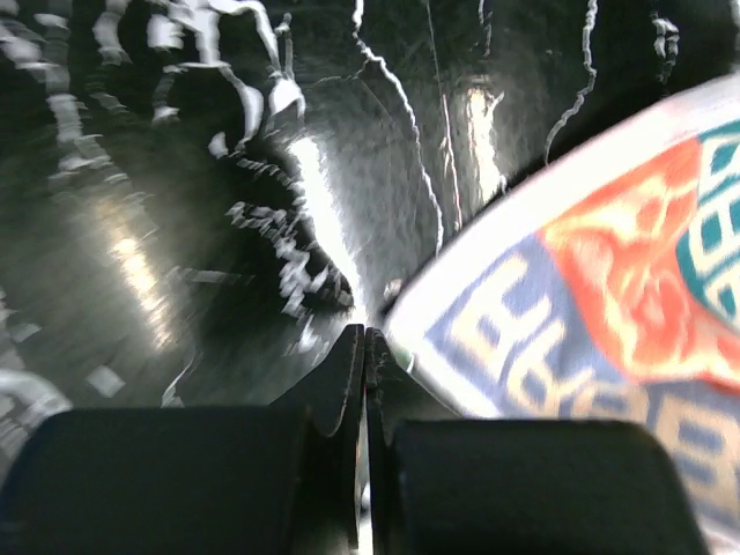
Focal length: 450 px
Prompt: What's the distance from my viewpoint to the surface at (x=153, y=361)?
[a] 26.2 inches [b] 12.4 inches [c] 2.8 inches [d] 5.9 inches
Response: d

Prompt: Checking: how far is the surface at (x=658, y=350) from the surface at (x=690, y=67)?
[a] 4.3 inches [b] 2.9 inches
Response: a

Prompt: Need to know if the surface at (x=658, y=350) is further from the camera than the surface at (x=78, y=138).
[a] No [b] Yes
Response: b

